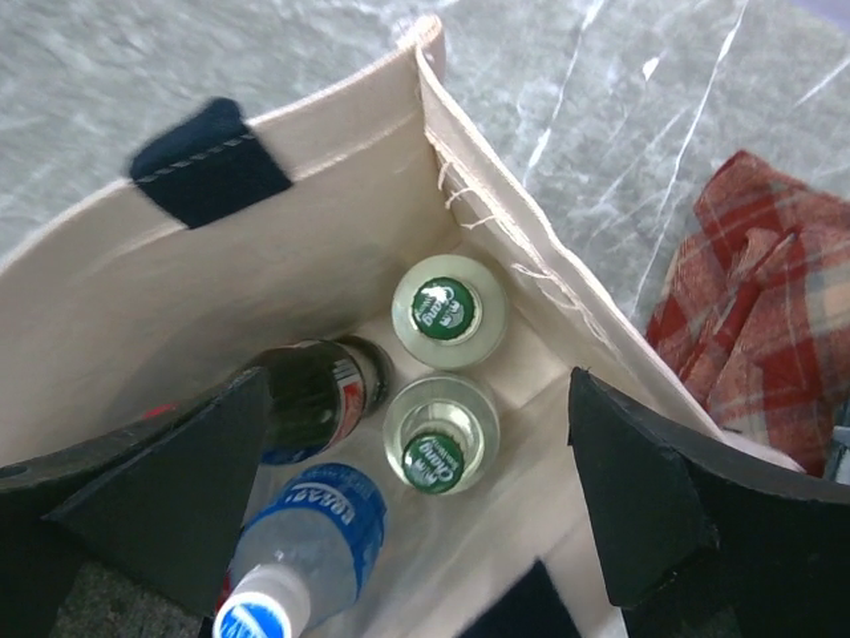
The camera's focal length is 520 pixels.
- A puck slides from the red plaid cloth seen at (751, 322) horizontally toward the right border of the image. Will it go over the image's central vertical line?
- no
- When adding a border on one side to centre the beige canvas bag seen at (130, 309), which side gets the border, right or left?
- left
- To pass between the green-capped bottle seen at (449, 302) and the blue-capped bottle seen at (306, 554) without going around either, which side of the blue-capped bottle seen at (306, 554) should the fingers skim past, left or right?
- right
- If someone wants to set a spoon beside the blue-capped bottle seen at (306, 554) on the side opposite the gripper, which side, right or left, in the camera's view should they use?
- left
